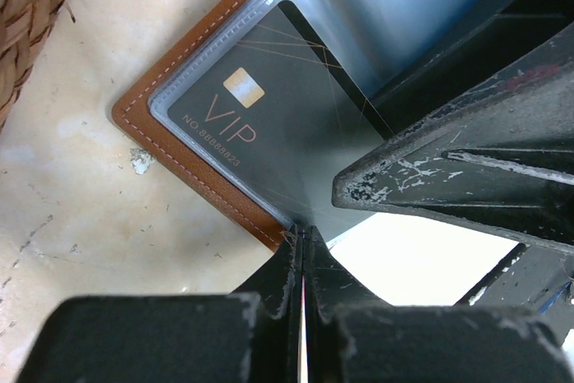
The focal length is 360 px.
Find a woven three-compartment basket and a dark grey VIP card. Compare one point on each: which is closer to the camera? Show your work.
Woven three-compartment basket: pixel (2, 20), depth ≈ 6.8 cm
Dark grey VIP card: pixel (277, 116), depth ≈ 11.8 cm
Compare the depths: 6.8 < 11.8
Closer: woven three-compartment basket
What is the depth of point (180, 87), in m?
0.111
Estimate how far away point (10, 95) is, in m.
0.090
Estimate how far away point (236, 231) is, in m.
0.143
